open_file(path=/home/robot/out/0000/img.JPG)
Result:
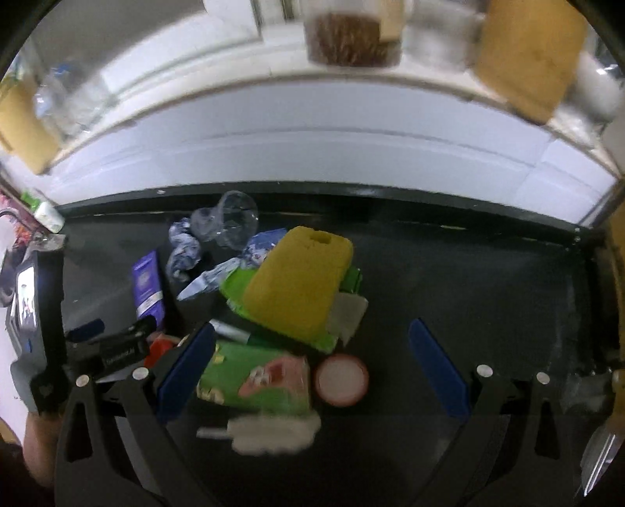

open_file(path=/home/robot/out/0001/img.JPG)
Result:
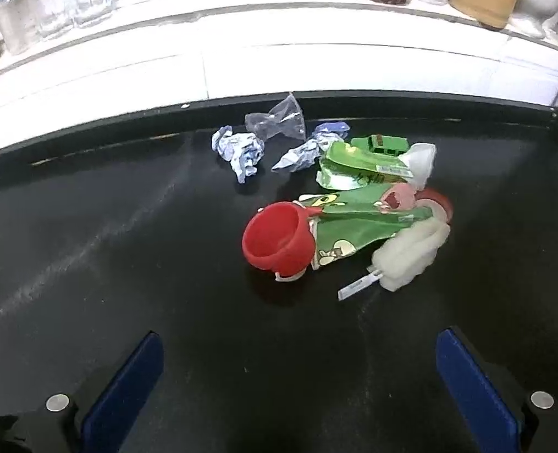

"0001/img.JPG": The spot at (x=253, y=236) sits 0.32 m from the camera.
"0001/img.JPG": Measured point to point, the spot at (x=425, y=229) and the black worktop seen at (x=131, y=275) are 0.30 m apart.
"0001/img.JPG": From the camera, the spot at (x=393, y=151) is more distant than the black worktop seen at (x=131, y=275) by 0.08 m.
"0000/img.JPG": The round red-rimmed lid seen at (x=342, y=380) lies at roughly 0.21 m from the camera.
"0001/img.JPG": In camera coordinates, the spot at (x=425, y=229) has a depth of 0.30 m.
